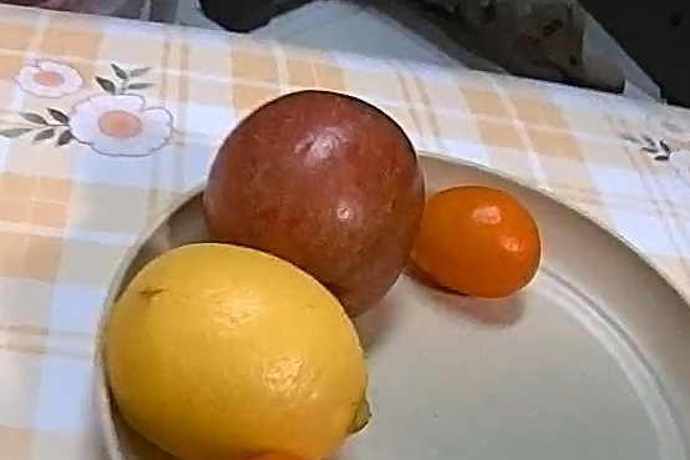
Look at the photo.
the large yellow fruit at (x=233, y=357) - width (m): 0.059
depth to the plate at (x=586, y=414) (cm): 27.7
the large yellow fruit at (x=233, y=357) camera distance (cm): 20.5
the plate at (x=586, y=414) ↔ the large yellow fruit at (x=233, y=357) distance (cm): 13.0
